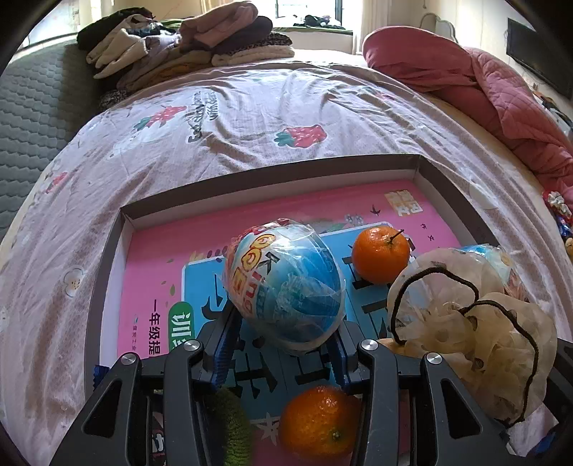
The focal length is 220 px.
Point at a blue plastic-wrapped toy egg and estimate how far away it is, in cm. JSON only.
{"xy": [286, 283], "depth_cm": 7.6}
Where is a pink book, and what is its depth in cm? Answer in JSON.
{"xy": [149, 258], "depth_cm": 15.9}
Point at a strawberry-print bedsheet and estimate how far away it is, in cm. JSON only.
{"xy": [232, 119], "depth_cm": 28.9}
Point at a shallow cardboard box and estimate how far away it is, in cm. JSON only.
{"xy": [107, 258], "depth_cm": 13.3}
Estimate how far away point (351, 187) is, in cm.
19.3
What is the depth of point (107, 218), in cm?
18.3
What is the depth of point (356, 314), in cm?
12.7
